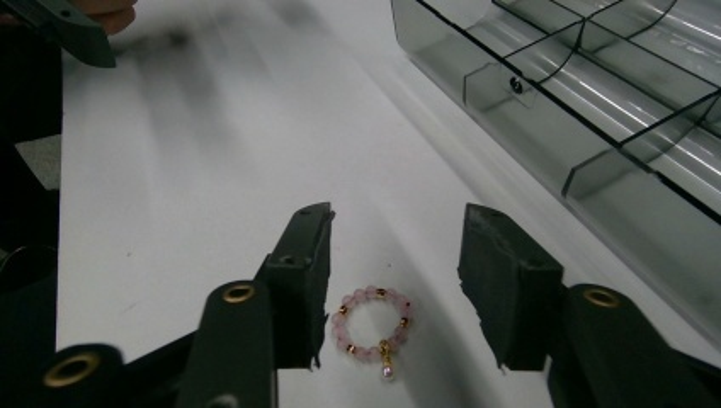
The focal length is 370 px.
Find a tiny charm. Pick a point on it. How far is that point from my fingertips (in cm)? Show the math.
Where the fingertips would meet: pixel (389, 225), depth ≈ 11.2 cm
Tiny charm: pixel (369, 354), depth ≈ 12.4 cm
Ahead = object depth - fingertip depth = 12.4 - 11.2 = 1.2 cm
Right of the fingertips ≈ -0.5 cm
Down from the fingertips ≈ 4.4 cm
Total distance = √(ahead² + right² + down²) = √(1.2² + (-0.5)² + 4.4²) = 4.6 cm
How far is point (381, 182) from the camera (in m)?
0.163
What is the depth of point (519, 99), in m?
0.126
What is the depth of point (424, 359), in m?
0.120
